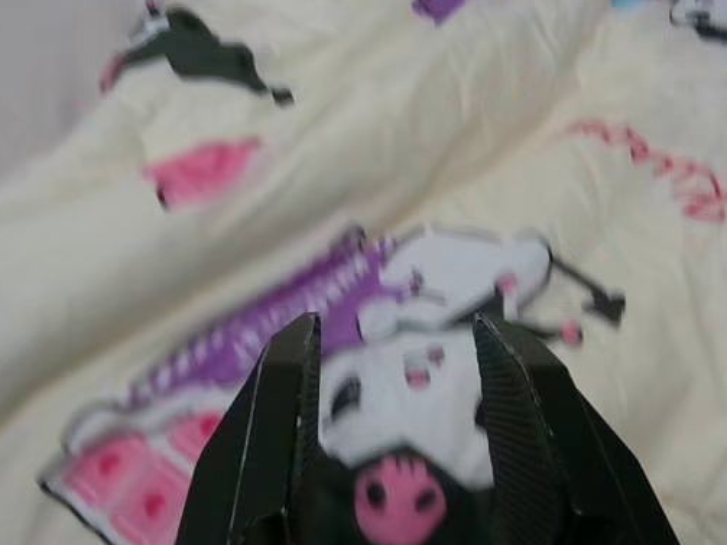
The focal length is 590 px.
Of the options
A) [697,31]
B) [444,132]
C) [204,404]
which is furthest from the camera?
[697,31]

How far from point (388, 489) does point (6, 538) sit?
0.16 meters

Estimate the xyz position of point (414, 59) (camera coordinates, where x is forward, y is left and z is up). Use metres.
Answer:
(0.410, -0.034, 0.146)

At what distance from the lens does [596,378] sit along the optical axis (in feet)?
0.92

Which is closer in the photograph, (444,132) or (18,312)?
(18,312)

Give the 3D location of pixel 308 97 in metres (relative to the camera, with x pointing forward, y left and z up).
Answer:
(0.421, 0.040, 0.124)

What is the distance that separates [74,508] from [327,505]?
0.354 feet

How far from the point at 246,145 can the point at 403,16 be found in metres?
0.25

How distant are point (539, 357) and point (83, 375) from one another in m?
0.24

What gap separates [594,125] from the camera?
15.73 inches

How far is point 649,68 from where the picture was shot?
440 millimetres

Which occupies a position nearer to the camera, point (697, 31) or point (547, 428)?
point (547, 428)

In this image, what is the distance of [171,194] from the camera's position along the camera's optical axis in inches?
12.29

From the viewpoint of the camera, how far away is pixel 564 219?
0.34m

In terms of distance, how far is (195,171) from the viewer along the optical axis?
321mm

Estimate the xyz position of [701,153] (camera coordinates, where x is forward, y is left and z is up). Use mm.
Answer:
(379, -212, 74)

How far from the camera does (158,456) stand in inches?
10.28

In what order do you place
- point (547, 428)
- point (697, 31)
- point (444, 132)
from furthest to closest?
point (697, 31)
point (444, 132)
point (547, 428)

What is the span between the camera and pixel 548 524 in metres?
0.08

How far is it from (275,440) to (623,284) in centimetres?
27.4

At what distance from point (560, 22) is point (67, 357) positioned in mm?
431

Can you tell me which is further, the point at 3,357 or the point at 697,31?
the point at 697,31

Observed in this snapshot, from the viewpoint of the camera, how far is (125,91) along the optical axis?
0.41m
